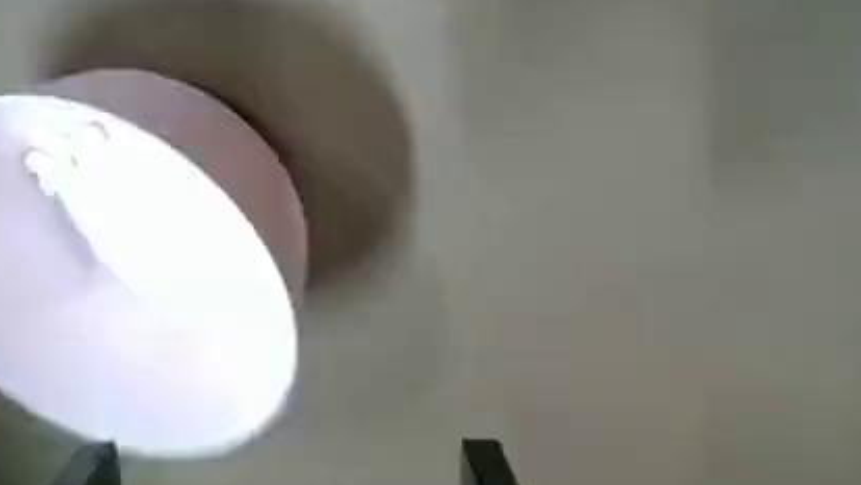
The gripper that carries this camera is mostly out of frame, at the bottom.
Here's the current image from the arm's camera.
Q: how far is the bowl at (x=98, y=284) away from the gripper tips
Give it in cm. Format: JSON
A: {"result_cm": 12.7}
